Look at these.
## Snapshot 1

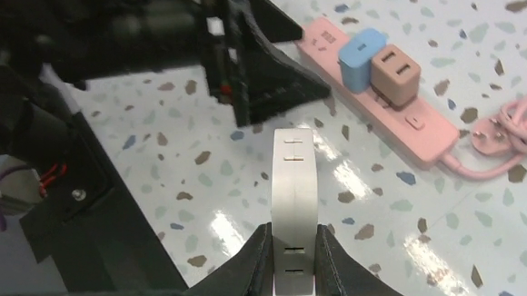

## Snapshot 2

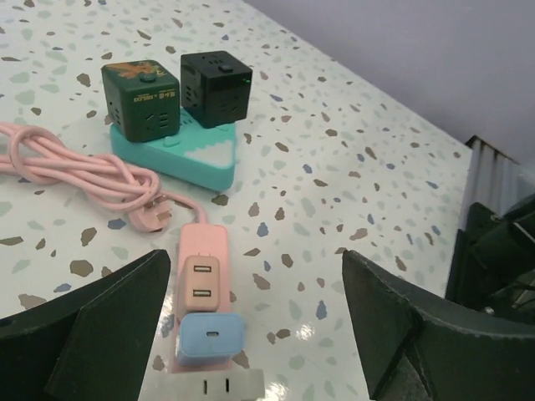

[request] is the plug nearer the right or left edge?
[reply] Left.
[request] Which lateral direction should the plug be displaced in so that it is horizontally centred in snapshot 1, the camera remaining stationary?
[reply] Left.
